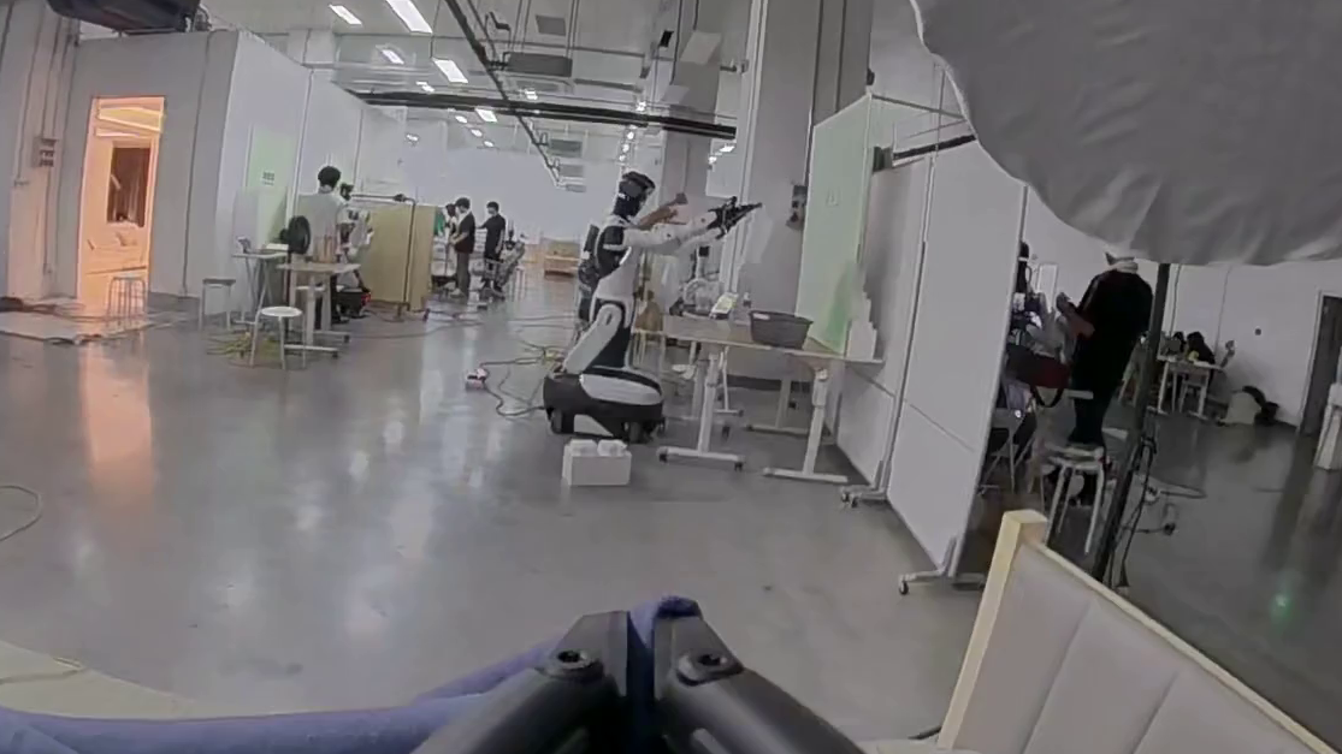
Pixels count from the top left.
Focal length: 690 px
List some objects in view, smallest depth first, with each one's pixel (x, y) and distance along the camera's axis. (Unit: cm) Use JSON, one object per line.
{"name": "white partition board", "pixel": [975, 211], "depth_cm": 258.2}
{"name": "white stool", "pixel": [1072, 469], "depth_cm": 292.2}
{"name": "white partition board", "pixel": [865, 426], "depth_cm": 371.0}

